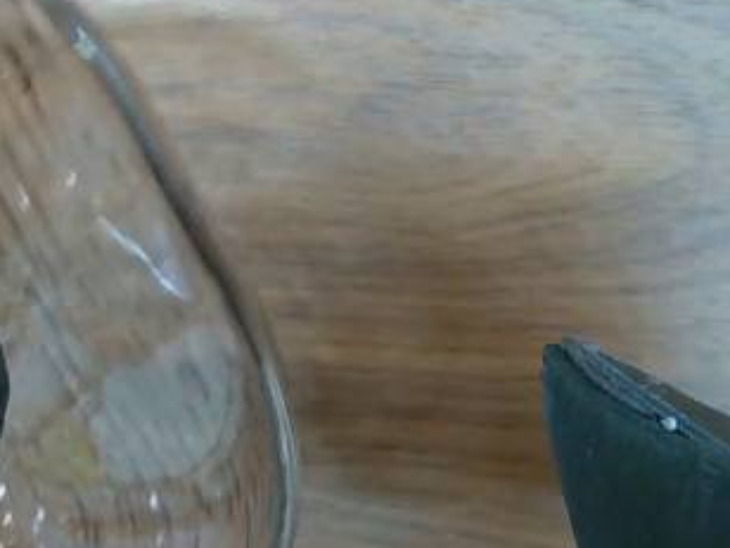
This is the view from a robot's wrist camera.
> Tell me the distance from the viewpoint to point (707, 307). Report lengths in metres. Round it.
0.18 metres
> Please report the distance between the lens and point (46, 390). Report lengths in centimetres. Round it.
20 centimetres
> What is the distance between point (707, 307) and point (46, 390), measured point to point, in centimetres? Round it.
14 centimetres
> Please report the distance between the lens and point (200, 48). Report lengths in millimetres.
188 millimetres
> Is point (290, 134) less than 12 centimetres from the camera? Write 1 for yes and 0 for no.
0
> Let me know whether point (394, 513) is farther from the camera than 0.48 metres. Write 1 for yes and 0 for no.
0
